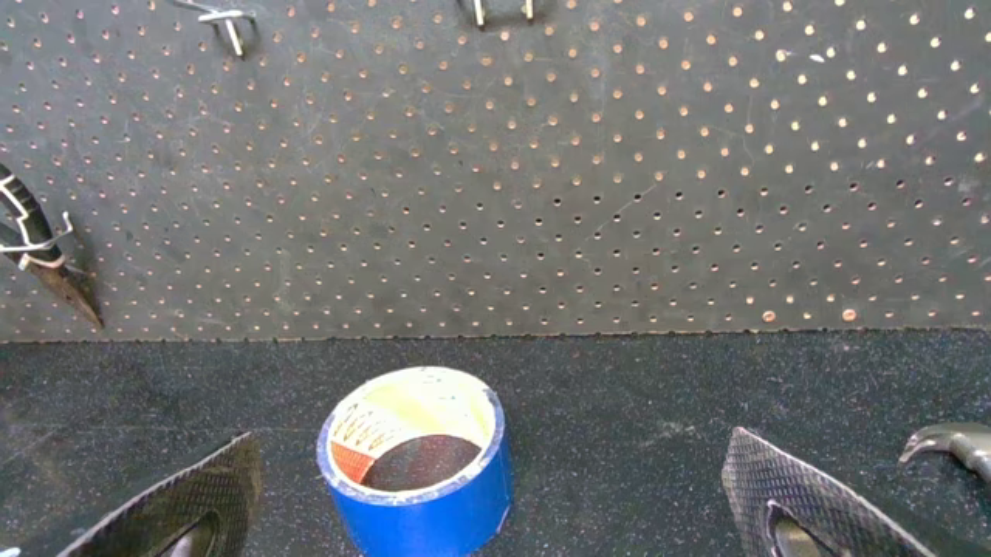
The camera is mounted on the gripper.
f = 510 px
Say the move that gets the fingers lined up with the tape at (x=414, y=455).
4.8 centimetres left / 15.3 centimetres down

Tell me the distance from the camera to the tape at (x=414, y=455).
29.4 centimetres

